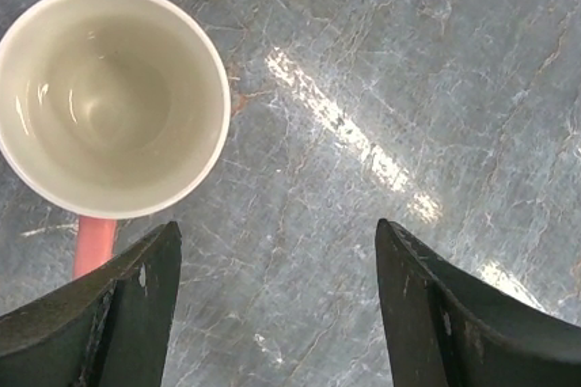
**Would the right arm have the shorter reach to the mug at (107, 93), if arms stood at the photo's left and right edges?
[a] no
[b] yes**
a

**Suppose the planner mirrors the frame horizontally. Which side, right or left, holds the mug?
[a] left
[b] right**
b

